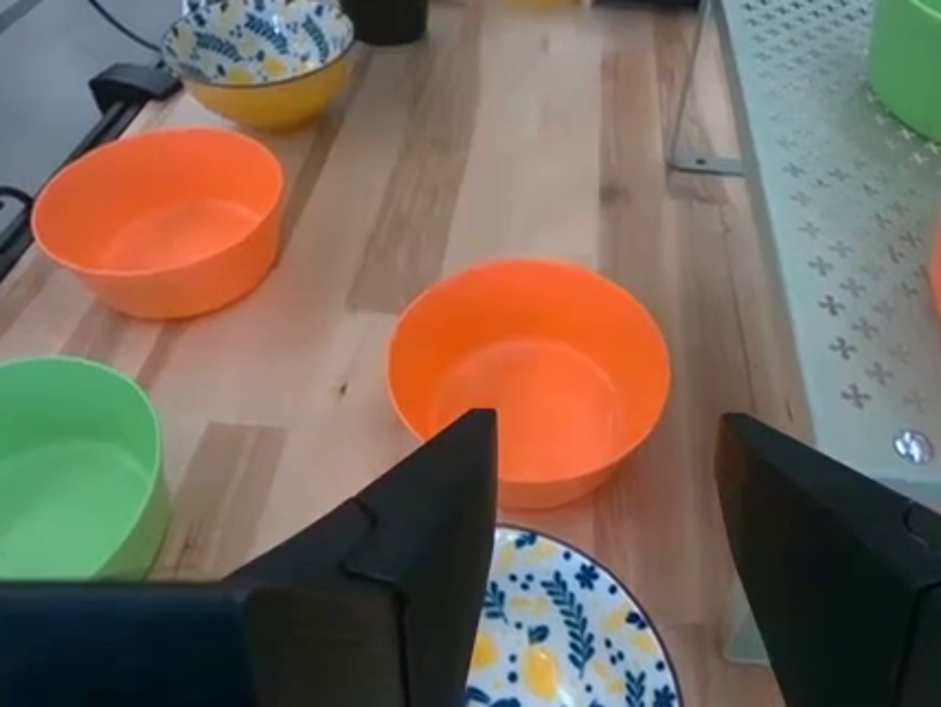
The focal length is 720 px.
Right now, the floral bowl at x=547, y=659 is 0.171 meters from the gripper tips.
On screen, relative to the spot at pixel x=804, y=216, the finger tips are lower.
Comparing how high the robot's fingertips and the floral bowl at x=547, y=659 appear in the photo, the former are higher.
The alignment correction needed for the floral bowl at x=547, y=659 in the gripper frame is 0.008 meters to the left and 0.142 meters down.
